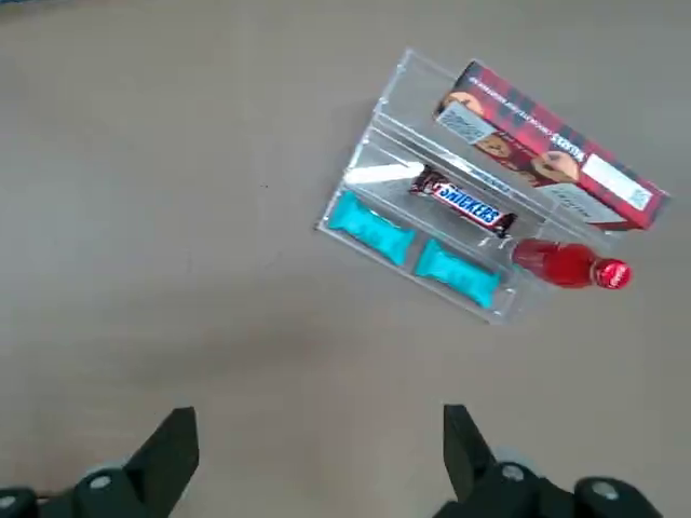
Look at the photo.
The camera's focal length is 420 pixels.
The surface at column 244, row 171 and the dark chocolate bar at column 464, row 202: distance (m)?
approximately 0.322 metres
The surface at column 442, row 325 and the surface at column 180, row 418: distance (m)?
approximately 0.566 metres
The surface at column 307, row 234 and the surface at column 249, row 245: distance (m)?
approximately 0.088 metres
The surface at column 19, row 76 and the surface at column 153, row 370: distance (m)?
approximately 0.475 metres
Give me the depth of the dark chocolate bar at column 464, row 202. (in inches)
approximately 21.1 inches
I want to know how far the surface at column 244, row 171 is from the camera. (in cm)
approximately 62.3 centimetres
